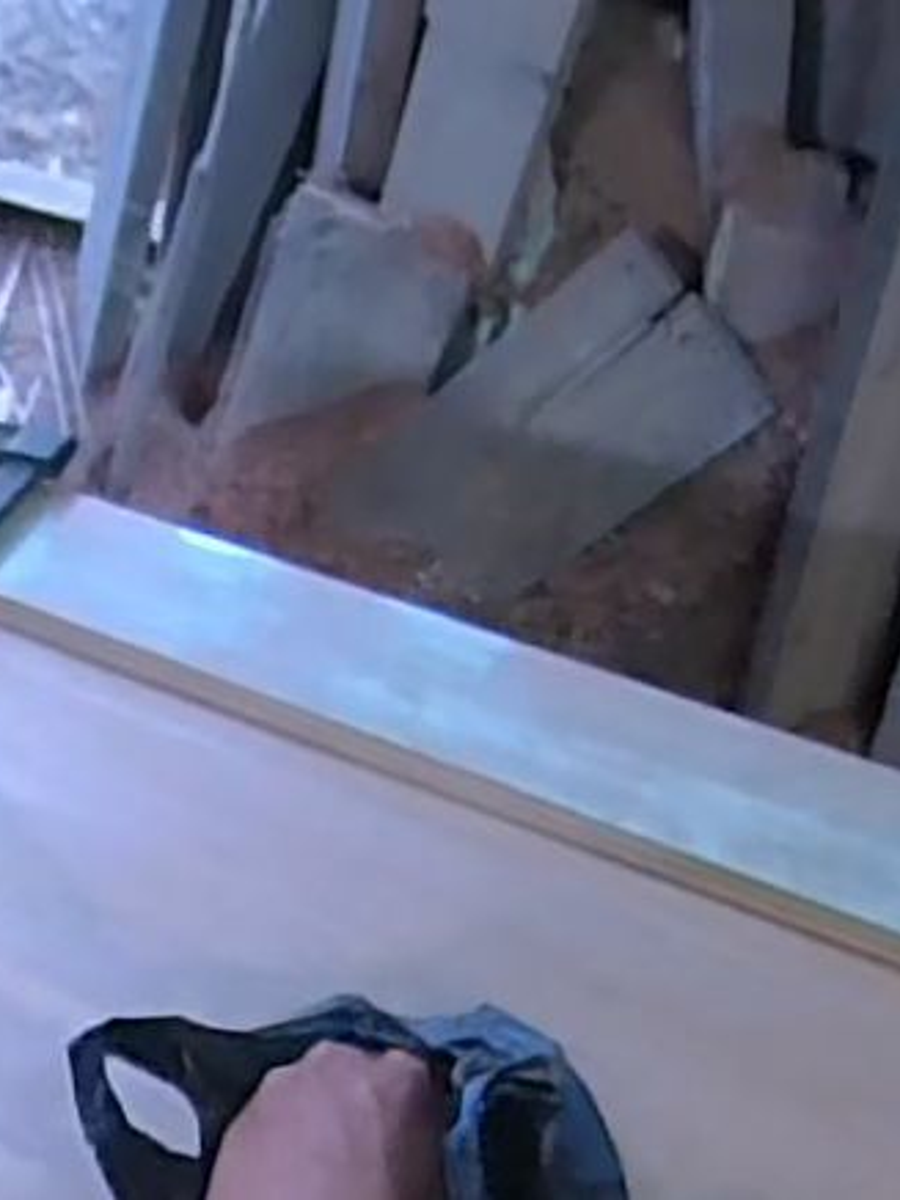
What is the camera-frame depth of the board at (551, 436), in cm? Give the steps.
Edges: (336, 527), (661, 250)
True size across the line of sight ≈ 37.8 cm
Apparent size = √((661 − 336)² + (527 − 250)²) = 427 px
Focal length ≈ 1540 px
Distance from the camera = focal length × true size / apparent size = 1540 × 37.8 / 427 = 136.3 cm
